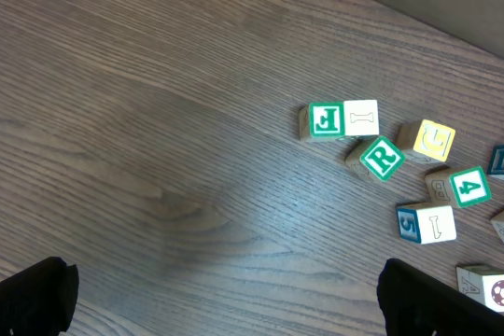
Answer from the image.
Check whether the yellow block lies right of the TCP. -> Yes
Fingertips to the green-faced cube located at 376,159, what's the distance in meters? -> 0.214
Are the gripper fingertips closer than 0.49 m to the white cube located at 426,218? -> Yes
How far must the end effector move forward until its tips are level with the yellow block in meters? -> 0.172
